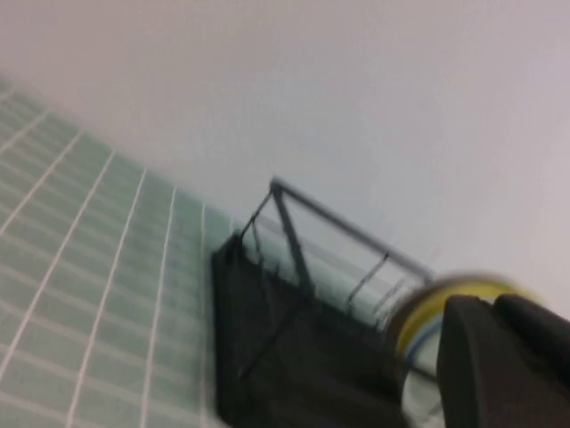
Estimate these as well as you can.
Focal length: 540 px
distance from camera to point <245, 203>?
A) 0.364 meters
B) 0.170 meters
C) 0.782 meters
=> C
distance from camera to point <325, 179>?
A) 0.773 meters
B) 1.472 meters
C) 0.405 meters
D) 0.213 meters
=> A
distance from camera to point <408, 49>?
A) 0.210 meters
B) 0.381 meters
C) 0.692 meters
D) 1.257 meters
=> C
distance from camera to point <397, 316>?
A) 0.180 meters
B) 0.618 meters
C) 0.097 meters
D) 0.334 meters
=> B
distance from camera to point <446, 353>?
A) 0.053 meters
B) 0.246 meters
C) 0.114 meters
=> C
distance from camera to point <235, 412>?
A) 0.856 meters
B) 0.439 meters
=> B
